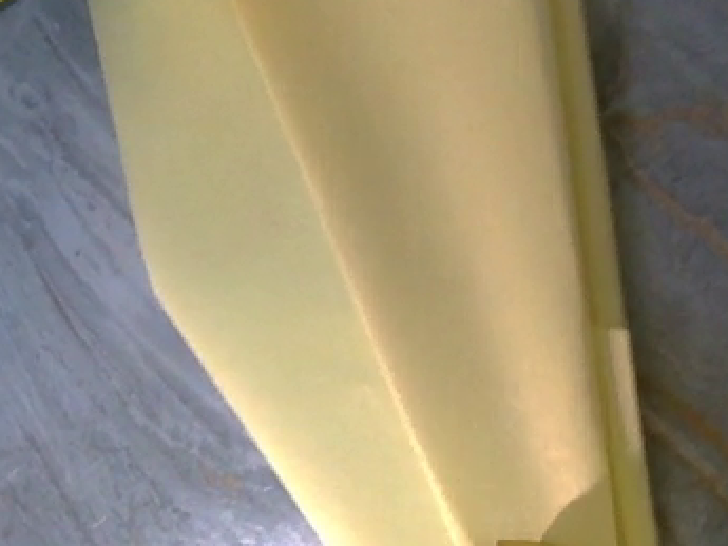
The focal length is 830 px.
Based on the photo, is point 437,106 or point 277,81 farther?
point 277,81

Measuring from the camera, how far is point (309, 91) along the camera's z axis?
0.330 ft

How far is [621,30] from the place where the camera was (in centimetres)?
7.1

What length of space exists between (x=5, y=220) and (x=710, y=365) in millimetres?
172

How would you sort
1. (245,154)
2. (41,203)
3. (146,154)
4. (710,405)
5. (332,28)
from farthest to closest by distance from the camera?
(41,203) → (146,154) → (245,154) → (332,28) → (710,405)

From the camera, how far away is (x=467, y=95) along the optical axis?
0.081m

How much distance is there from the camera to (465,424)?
0.094 m

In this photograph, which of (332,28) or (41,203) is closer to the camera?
(332,28)

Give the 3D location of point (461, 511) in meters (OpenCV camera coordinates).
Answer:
(0.012, 0.029, 0.099)

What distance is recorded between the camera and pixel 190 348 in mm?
147

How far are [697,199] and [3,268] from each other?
180 mm

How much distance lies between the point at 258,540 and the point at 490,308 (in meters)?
0.080

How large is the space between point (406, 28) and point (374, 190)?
19 millimetres

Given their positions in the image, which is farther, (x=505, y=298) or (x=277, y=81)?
(x=277, y=81)

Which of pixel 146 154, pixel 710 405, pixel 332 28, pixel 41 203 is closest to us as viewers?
pixel 710 405

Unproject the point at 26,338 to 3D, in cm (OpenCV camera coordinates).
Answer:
(-8.0, 1.6, 21.0)

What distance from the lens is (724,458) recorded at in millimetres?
73

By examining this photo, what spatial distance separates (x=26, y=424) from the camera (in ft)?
0.744

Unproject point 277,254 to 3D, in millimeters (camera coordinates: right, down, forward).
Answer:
(-11, -3, 116)

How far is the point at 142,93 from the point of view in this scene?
135 mm

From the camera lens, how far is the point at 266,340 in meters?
0.124

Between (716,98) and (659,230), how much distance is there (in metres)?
0.013
